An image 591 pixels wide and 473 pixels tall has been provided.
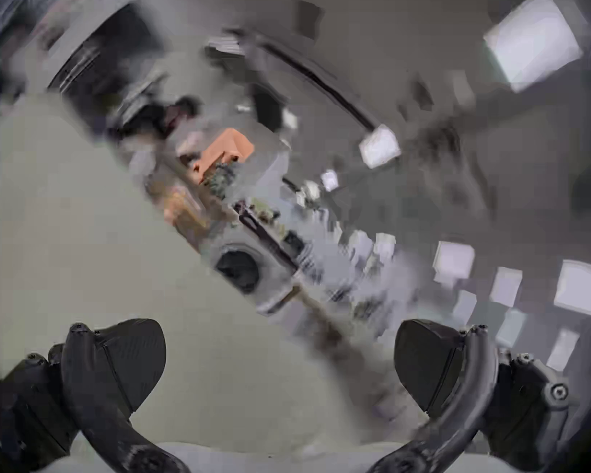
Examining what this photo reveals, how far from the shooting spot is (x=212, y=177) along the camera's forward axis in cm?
153.7

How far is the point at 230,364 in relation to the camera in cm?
45.5

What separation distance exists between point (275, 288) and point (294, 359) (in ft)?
2.043

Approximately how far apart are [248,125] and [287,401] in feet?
22.768

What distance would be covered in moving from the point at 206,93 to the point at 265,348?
265.92 inches

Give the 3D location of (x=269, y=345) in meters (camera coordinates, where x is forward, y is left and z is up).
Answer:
(0.787, 0.103, -0.460)

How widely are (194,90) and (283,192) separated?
5102 millimetres

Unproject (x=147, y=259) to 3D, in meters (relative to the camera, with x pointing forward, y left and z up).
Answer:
(0.471, 0.407, -0.071)

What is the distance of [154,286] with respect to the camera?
42.2cm

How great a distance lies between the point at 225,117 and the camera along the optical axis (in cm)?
574.8

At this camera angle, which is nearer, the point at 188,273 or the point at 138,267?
the point at 138,267

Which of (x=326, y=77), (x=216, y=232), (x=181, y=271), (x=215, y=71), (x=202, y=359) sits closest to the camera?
(x=202, y=359)

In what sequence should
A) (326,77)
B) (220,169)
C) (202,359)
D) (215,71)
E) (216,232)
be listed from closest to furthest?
(202,359)
(216,232)
(220,169)
(326,77)
(215,71)

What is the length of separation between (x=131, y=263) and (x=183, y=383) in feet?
1.013

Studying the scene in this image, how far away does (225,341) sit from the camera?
52.5 cm

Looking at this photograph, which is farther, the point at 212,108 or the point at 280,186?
the point at 280,186

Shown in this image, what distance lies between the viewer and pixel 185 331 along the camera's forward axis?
40.6 cm

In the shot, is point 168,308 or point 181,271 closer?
point 168,308

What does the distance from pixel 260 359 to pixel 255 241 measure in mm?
912

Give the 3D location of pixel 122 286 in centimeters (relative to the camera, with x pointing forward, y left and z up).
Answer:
(32.2, 35.8, -11.3)

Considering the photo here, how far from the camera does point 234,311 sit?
0.756 metres

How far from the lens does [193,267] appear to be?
712 mm

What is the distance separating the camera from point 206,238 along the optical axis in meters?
1.386
